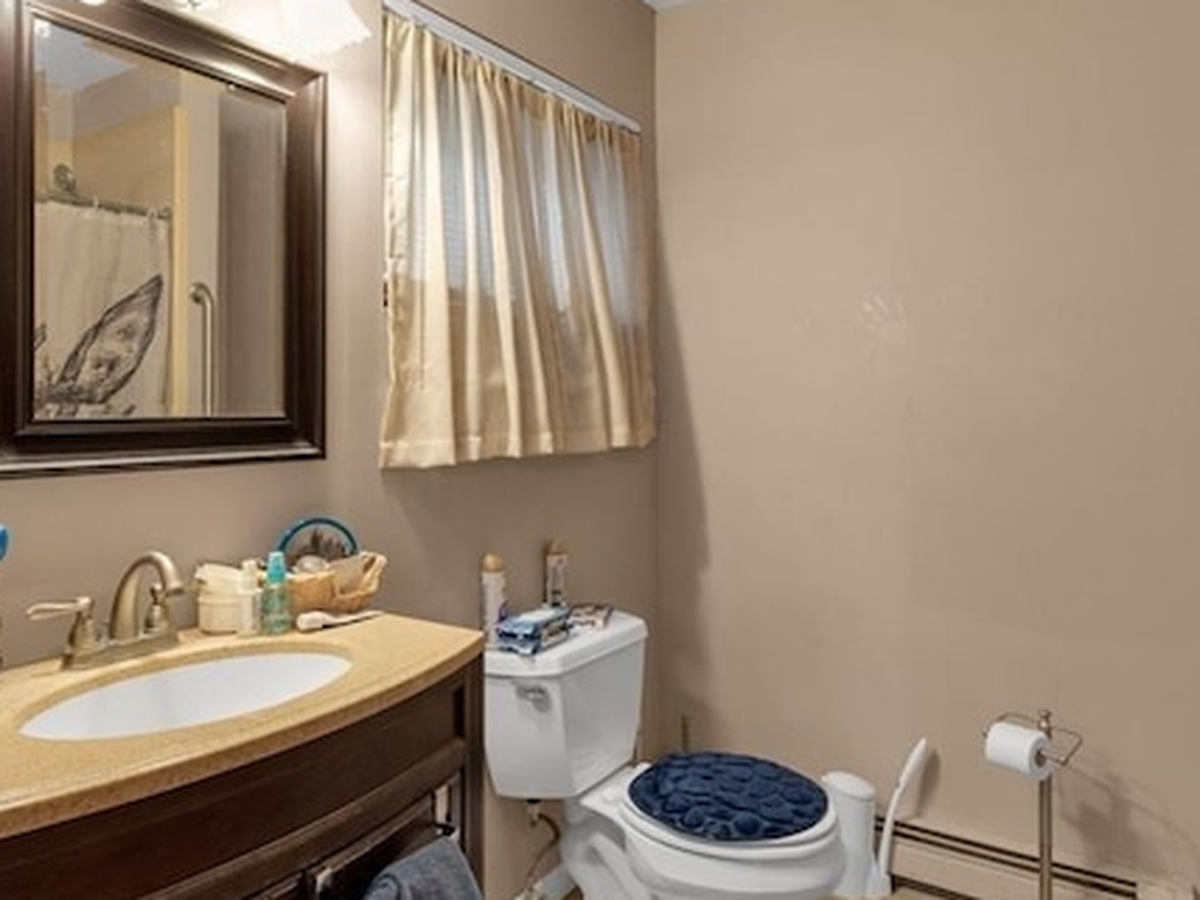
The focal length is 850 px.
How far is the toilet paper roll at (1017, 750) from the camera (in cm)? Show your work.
Edge pixels: (983, 743), (1052, 763)
True span ~ 16.3 cm
Apparent span = sqrt((1052 - 983)**2 + (763 - 743)**2) = 72 px
Depth = focal length * true span / apparent span = 850 * 16.3 / 72 = 192.4 cm
